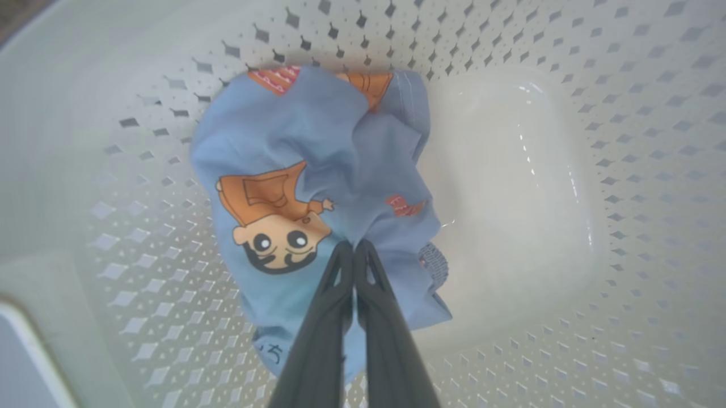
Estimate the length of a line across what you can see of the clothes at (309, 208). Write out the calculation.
Actual size: about 9.3 cm
Edge pixels: (217, 238), (419, 173)
Size in pixels = sqrt((419 - 217)^2 + (238 - 173)^2) = 212 px
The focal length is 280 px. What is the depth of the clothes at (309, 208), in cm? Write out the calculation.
Distance from the camera = focal length * actual size / size in pixels = 280 * 9.3 / 212 = 12.3 cm
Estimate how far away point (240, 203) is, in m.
0.115
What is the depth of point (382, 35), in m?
0.140
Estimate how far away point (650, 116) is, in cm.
13.1
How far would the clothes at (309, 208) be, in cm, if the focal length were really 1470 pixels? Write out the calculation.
Distance from the camera = focal length * actual size / size in pixels = 1470 * 9.3 / 212 = 64.5 cm
